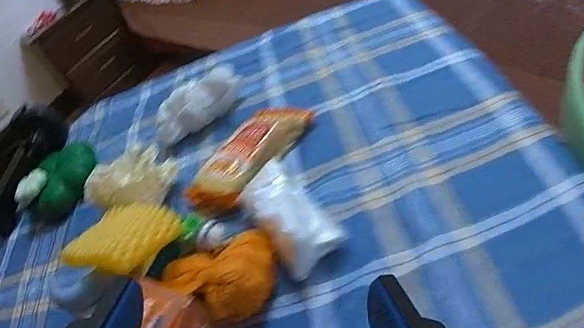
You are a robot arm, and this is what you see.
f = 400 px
**Moving the green plush toy which way, right or left, would make it more off-centre in the picture?**
left

**Which side edge, right or left, could the green plush toy reach only after the longer sideways trip?**
right

**If the camera may only move in a straight line, which of the white plastic packet near (275, 200) or the green plush toy is the longer trip to bump?**
the green plush toy

